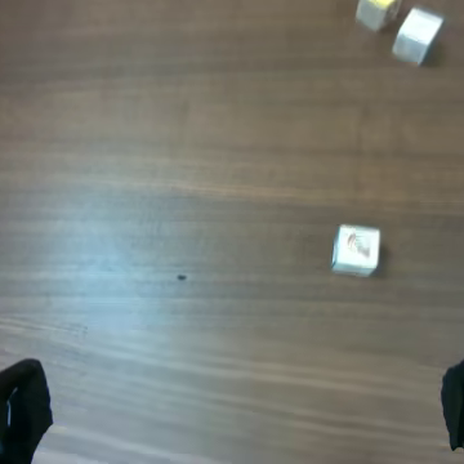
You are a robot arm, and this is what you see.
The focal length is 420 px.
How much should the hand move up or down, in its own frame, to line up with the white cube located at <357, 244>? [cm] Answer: 7.5 down
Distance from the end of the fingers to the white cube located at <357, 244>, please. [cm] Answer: 23.8
